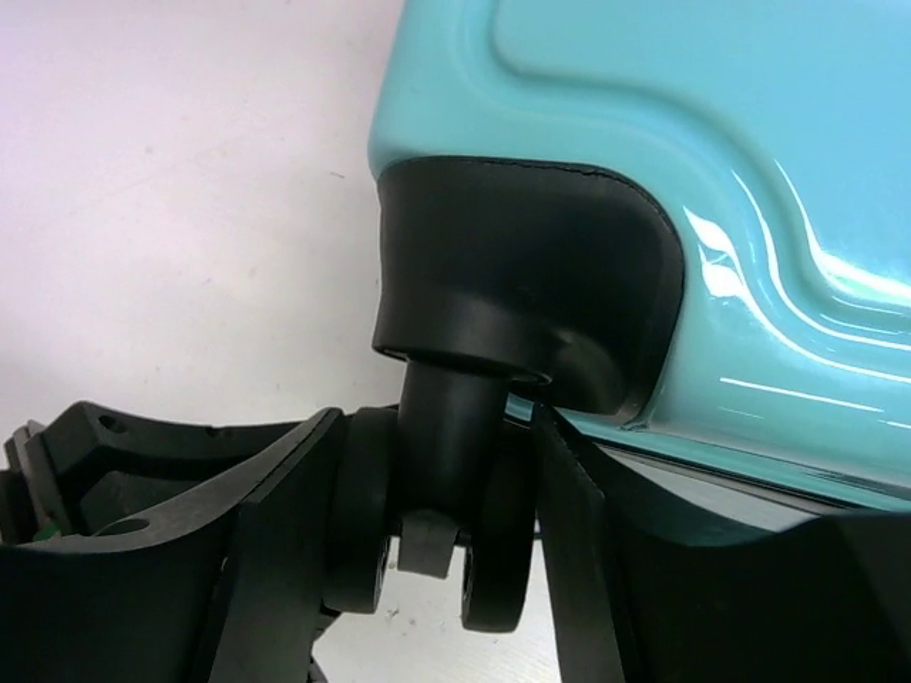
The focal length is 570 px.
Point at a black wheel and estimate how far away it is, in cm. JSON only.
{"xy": [359, 539], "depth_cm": 12.0}
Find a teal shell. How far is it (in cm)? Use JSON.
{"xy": [757, 114], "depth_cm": 10.0}
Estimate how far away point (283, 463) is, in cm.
10.3
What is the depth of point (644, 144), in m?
0.10
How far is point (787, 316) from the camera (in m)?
0.10
